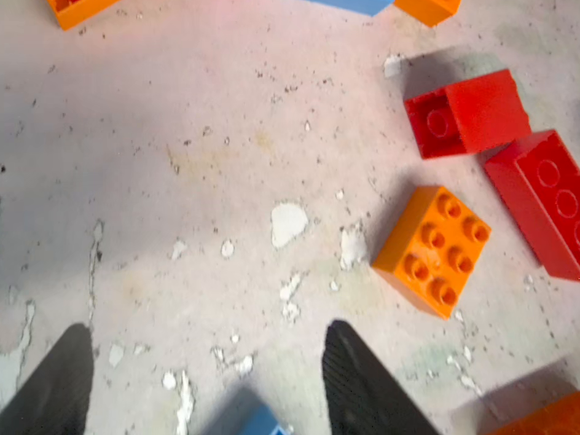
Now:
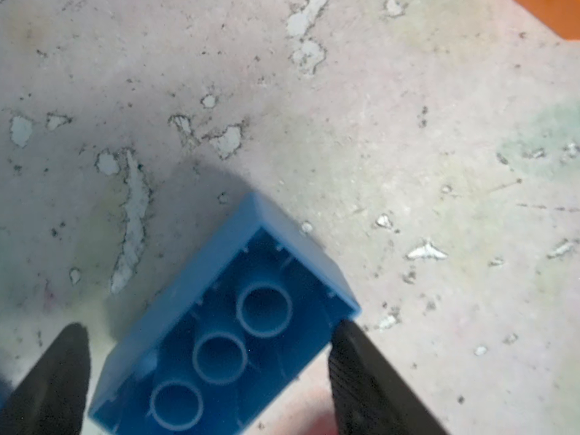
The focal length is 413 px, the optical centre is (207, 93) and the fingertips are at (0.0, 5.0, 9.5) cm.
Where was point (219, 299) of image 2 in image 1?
out of view
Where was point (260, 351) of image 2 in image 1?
out of view
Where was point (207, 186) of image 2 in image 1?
[231, 398]
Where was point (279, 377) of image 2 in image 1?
out of view
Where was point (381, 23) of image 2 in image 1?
[329, 295]
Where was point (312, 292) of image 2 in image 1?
out of view
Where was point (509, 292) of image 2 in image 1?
out of view
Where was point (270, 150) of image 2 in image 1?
[269, 372]
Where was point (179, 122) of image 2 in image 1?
[216, 352]
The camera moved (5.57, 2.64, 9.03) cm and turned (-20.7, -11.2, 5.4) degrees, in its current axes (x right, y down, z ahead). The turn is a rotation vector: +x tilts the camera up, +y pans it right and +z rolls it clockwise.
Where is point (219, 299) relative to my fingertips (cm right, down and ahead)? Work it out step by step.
Match in image 1: out of view, so can't triangulate
Depth by eye ≈ 9.8 cm
Right of the camera ≈ 0.3 cm
Down from the camera ≈ 4.6 cm
From the fingertips = (right, down, depth) − fingertips = (0.3, 4.6, 9.8) − (0.0, 5.0, 9.5) = (0.3, -0.4, 0.3) cm
Is that point where the fingertips would close? maybe
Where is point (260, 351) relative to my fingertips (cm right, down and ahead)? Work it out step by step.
Match in image 1: out of view, so can't triangulate
Depth by eye ≈ 9.9 cm
Right of the camera ≈ 1.3 cm
Down from the camera ≈ 5.7 cm
From the fingertips = (right, down, depth) − fingertips = (1.3, 5.7, 9.9) − (0.0, 5.0, 9.5) = (1.3, 0.7, 0.4) cm
Is that point where the fingertips would close? yes
